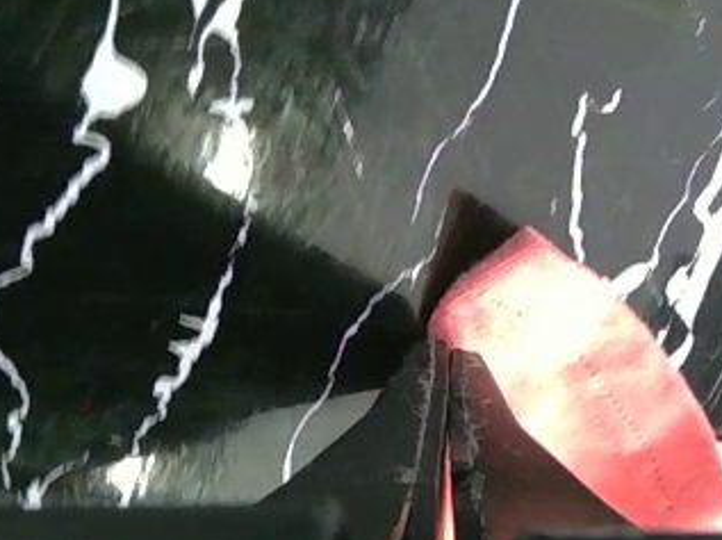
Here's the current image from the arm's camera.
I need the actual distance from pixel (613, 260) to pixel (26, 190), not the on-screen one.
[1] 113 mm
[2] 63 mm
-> 1
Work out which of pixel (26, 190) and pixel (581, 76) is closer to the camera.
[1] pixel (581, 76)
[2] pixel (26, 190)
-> 2
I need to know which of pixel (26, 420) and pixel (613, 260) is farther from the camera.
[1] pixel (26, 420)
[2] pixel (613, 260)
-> 2
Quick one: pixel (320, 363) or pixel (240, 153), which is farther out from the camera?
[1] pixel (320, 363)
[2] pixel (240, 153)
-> 1
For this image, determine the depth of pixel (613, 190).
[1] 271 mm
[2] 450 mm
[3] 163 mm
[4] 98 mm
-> 3
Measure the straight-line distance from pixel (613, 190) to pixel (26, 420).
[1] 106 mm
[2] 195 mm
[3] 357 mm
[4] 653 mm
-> 1
